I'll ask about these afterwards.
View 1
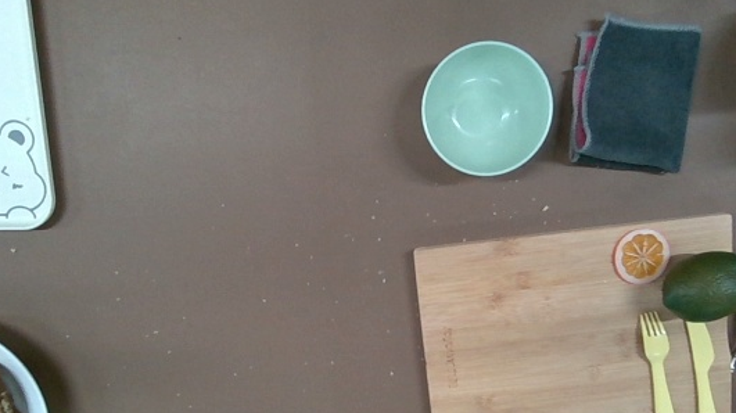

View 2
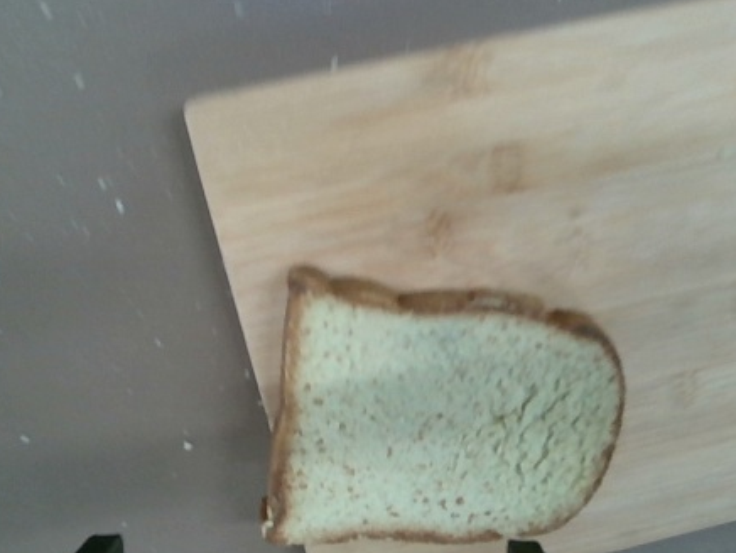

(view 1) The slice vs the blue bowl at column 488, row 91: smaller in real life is the slice.
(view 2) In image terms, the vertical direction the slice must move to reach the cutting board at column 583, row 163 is up.
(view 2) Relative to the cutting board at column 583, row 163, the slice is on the left in the image.
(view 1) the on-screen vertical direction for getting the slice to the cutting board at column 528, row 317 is down
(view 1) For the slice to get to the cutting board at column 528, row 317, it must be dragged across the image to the left.
